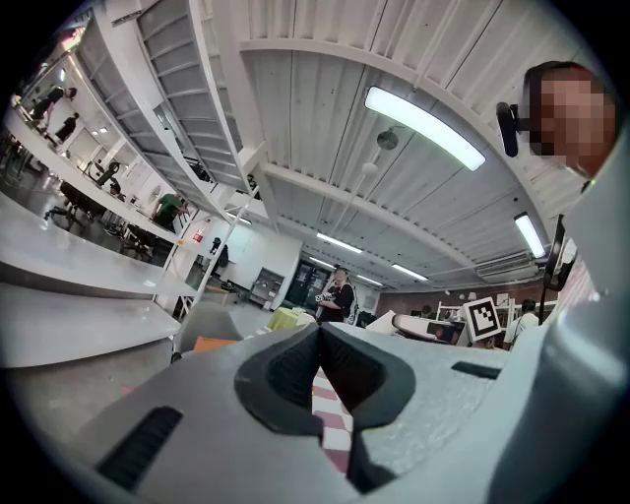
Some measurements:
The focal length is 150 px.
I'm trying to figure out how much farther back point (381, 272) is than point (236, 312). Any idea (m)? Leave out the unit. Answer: 1.60
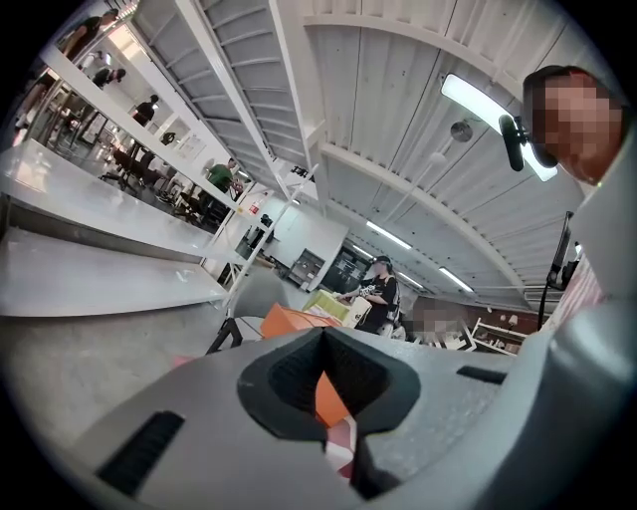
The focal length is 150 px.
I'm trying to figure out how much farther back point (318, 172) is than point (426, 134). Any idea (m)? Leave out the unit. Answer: 1.79
